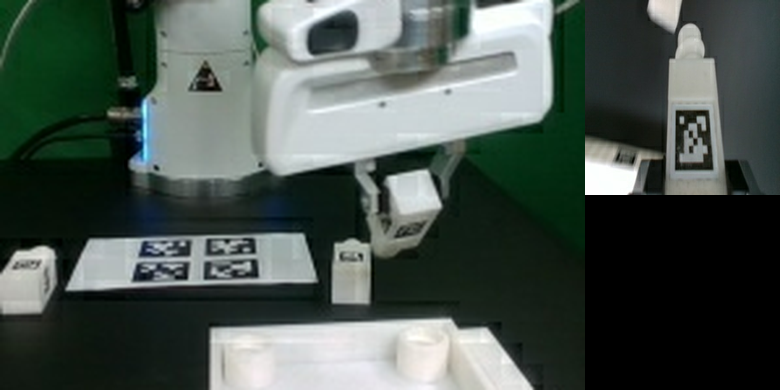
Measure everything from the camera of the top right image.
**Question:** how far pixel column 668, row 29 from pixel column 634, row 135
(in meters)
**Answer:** Going straight from pixel column 668, row 29 to pixel column 634, row 135 covers 0.087 meters.

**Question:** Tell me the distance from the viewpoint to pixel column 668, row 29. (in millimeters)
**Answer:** Looking through the camera, pixel column 668, row 29 is about 168 millimeters away.

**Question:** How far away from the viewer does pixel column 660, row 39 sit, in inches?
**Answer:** From the lens, pixel column 660, row 39 is about 6.6 inches away.

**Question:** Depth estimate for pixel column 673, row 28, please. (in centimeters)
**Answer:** The depth of pixel column 673, row 28 is 16.5 centimeters.

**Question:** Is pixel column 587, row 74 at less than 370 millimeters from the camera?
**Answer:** yes

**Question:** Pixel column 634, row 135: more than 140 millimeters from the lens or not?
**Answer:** yes

